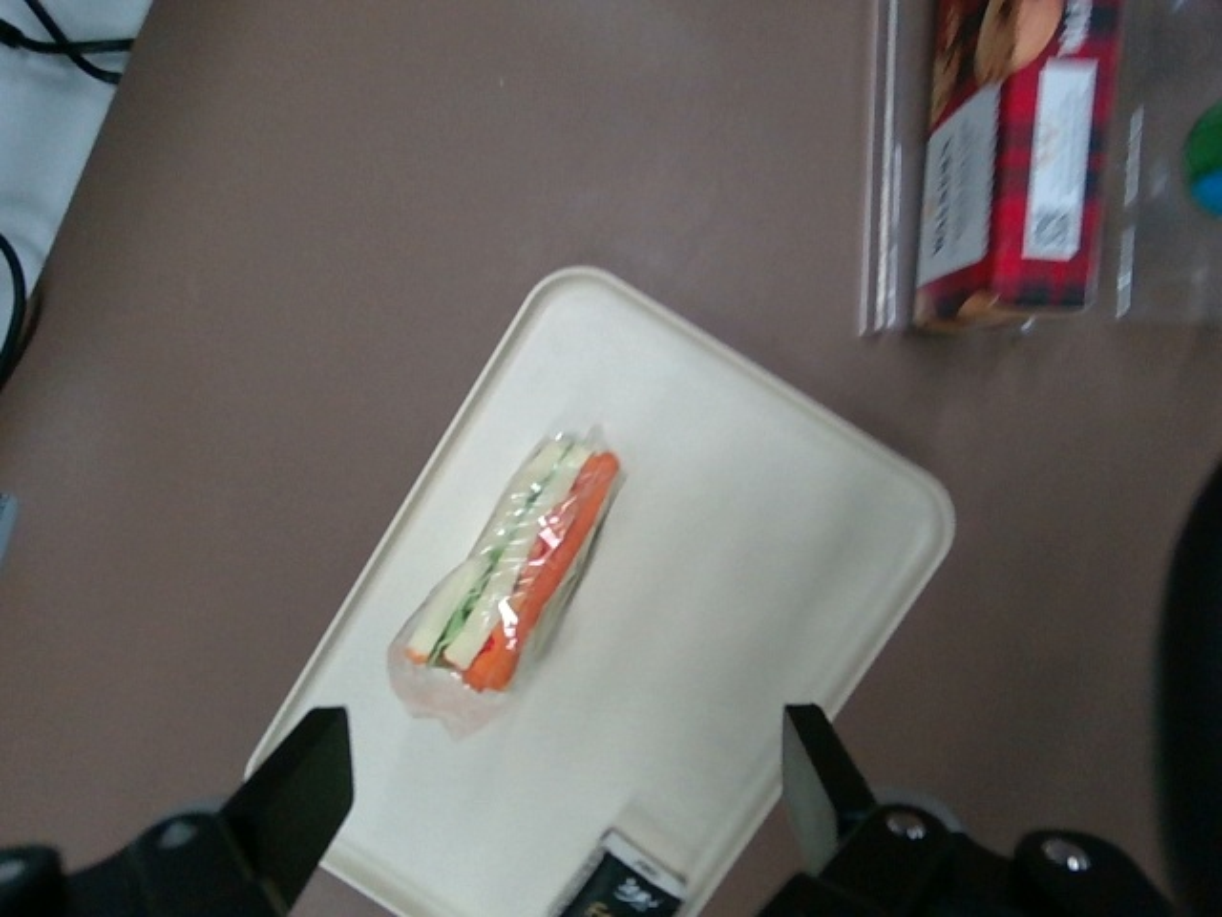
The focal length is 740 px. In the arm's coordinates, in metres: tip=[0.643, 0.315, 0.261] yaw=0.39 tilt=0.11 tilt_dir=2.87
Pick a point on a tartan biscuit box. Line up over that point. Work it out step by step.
Tartan biscuit box: pixel (1024, 67)
Going straight down, the gripper lands at: (645, 526)
Offset right in the image ≈ 0.157 m
Offset up in the image ≈ 0.194 m
Image right, in the arm's axes = (cos(yaw), sin(yaw)) = (cos(0.39), sin(0.39)) = (0.925, 0.380)
Image up, in the arm's axes = (-sin(yaw), cos(yaw)) = (-0.380, 0.925)
Move = offset right × image right + offset up × image up = 0.157 × (0.925, 0.380) + 0.194 × (-0.380, 0.925) = (0.072, 0.239) m
Target = tip + move = (0.643, 0.315) + (0.072, 0.239) = (0.715, 0.554) m
Distance to move = √(0.072² + 0.239²) = 0.250 m
Lined up already (within 0.02 m)? 0.250 ≥ 0.02, so no
